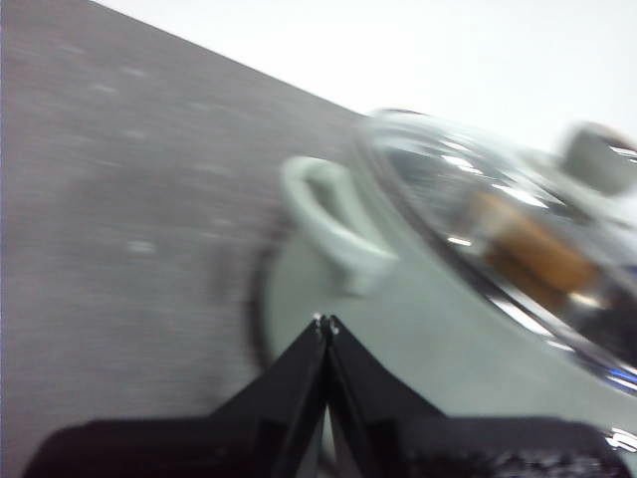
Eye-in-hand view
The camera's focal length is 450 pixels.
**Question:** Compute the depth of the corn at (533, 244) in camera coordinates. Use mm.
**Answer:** Approx. 224 mm.

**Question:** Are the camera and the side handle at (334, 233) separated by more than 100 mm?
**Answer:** Yes.

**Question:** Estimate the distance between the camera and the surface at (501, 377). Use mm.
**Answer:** Approx. 167 mm.

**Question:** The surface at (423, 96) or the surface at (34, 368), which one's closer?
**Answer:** The surface at (34, 368).

